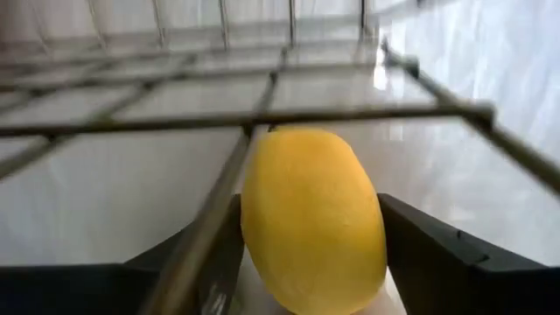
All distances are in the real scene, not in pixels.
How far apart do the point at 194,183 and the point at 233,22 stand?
0.074m

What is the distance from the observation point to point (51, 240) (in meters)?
0.146

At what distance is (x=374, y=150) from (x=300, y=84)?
0.043 metres

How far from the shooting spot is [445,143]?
122mm

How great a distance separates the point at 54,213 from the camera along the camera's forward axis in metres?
0.144

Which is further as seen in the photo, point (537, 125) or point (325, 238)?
point (537, 125)

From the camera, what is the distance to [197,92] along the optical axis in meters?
0.129

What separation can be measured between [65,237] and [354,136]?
0.500ft

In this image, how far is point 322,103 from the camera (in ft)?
0.407

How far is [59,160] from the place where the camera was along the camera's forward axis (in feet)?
0.460

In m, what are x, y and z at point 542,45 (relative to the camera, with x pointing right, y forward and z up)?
(0.104, 0.115, 0.047)

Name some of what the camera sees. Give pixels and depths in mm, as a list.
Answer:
- lemon-like fruit (312, 218): 85 mm

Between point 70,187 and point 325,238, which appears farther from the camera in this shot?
point 70,187

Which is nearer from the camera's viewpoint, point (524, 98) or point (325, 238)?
point (325, 238)

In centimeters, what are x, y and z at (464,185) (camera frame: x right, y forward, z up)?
(7.8, 12.3, -1.1)

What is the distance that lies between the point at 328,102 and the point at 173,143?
73 mm

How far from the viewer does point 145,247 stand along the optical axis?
0.140 m

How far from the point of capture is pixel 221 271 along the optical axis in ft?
0.275
